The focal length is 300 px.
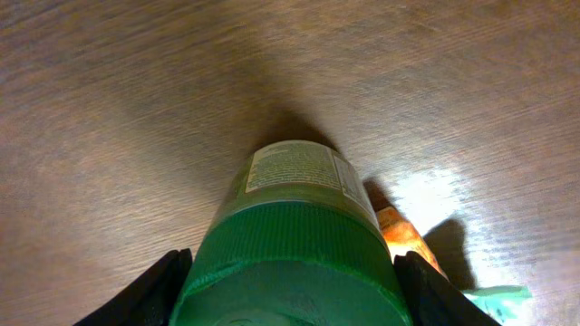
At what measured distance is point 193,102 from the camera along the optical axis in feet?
0.458

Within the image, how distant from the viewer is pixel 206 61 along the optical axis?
5.24 inches

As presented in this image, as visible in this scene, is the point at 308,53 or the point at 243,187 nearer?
the point at 243,187

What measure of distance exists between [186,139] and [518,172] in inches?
6.82

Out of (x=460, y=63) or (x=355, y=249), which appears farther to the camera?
(x=460, y=63)

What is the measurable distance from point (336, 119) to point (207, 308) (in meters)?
0.101

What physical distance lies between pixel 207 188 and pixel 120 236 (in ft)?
0.198

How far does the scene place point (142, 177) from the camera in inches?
6.03

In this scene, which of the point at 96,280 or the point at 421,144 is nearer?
the point at 421,144

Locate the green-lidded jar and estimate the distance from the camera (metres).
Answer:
[290,217], 0.078 metres

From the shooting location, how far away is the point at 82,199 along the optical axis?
0.516ft

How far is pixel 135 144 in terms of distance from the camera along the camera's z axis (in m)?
0.147

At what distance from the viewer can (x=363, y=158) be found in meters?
0.150

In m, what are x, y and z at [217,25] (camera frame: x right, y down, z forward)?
(-0.030, -0.060, 0.128)

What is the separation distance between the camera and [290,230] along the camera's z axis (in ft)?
0.242

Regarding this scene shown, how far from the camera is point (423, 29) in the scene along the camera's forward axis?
129 millimetres

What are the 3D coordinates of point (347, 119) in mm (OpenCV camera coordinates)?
(29, -20, 143)

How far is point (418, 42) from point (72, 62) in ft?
0.514
